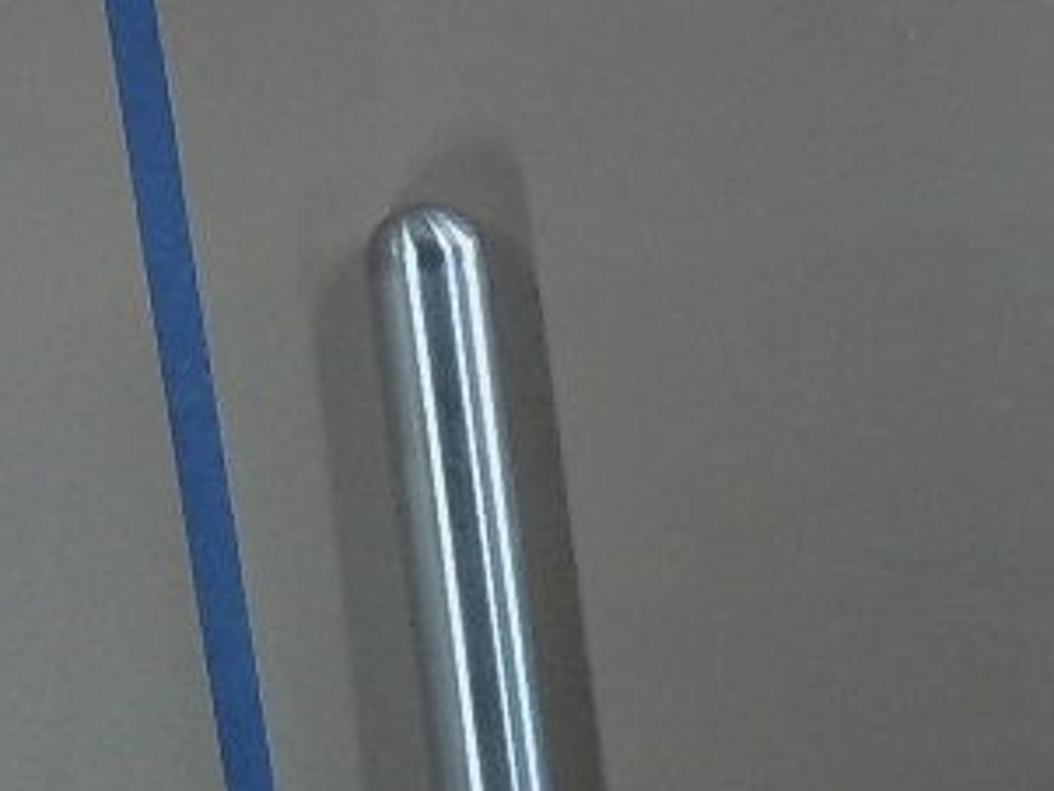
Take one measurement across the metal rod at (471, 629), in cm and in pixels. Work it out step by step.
True size ≈ 2.1 cm
Opposite edges: (423, 636), (527, 623)
Size in the image = √((527 − 423)² + (636 − 623)²) = 105 px
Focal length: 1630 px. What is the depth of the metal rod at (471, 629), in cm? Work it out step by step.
Depth = focal length × true size / size in the image = 1630 × 2.1 / 105 = 32.6 cm
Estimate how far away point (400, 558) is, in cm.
33.7
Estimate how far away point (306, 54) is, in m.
0.328
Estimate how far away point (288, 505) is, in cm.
33.4
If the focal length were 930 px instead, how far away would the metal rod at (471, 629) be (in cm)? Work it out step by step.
Depth = focal length × true size / size in the image = 930 × 2.1 / 105 = 18.6 cm
